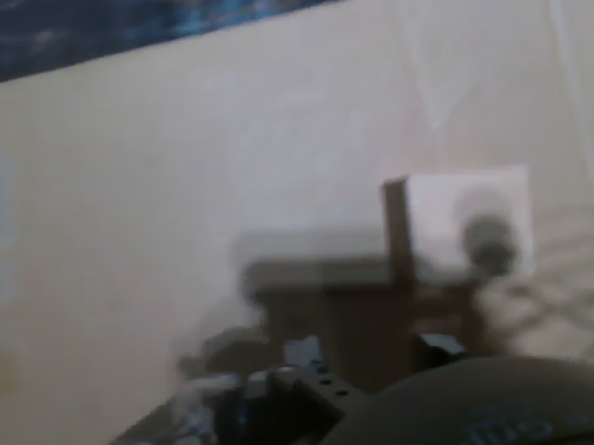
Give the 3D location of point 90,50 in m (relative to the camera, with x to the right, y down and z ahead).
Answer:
(-0.123, -0.103, 0.330)

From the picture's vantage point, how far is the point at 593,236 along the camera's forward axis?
0.352 m

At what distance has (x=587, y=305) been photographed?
35.5 cm

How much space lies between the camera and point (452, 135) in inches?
13.50

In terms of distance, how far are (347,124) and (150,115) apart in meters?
0.118

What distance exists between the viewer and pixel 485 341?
35.4 cm

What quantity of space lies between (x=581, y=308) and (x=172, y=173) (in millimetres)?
264

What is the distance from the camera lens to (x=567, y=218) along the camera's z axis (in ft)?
1.149

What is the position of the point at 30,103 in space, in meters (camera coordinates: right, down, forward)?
(-0.158, -0.071, 0.327)

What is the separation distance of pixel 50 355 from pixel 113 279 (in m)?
0.061

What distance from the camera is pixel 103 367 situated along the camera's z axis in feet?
1.122

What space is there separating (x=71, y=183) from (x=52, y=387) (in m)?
0.127

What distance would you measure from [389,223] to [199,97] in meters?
0.138

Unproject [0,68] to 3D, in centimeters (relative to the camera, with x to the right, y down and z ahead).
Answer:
(-17.6, -9.2, 32.7)

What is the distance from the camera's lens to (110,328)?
13.38 inches

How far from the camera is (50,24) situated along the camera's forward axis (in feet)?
1.078

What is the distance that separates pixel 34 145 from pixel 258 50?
145 mm

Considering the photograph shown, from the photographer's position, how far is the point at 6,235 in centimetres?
33.1
